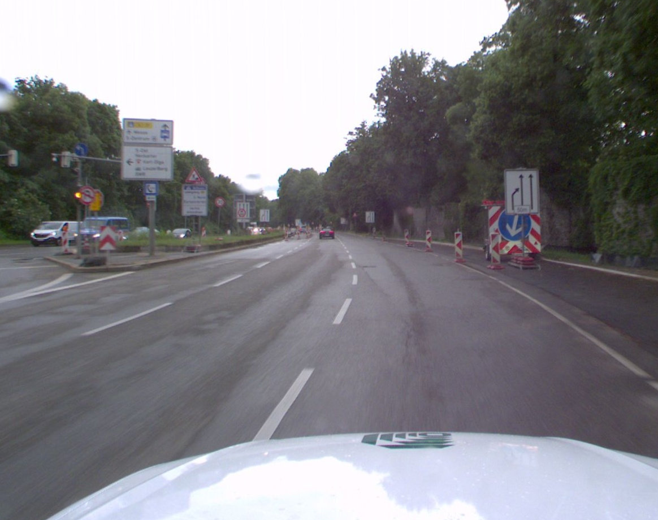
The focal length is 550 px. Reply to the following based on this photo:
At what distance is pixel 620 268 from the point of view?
676 inches

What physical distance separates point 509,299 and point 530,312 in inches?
67.6

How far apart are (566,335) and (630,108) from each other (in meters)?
12.2

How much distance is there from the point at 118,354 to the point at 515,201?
1546cm

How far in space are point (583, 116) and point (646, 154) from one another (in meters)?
4.05

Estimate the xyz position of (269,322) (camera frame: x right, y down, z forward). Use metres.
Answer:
(-0.83, 0.94, 8.87)

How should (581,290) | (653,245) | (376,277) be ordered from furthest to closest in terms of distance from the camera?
(653,245) > (376,277) > (581,290)

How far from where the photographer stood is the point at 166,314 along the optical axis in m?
9.81

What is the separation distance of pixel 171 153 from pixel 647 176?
1968 cm

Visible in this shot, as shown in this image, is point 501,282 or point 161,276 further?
point 161,276

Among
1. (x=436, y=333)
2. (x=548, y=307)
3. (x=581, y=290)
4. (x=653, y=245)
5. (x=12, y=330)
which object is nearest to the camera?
(x=436, y=333)

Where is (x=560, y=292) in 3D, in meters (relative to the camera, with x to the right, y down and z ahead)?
(5.05, 0.69, 11.30)

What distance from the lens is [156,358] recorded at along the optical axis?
6518 mm

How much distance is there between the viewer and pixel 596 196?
21408 millimetres

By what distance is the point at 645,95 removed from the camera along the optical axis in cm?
1432

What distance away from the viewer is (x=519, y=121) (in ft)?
87.4

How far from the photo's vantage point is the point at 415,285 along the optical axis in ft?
45.6

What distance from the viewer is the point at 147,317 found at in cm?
958

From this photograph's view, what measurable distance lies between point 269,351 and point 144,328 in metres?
2.54

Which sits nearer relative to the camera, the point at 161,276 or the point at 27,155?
the point at 161,276

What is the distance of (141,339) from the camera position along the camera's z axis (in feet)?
25.5

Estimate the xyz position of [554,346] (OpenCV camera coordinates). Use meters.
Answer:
(2.80, 1.05, 6.49)
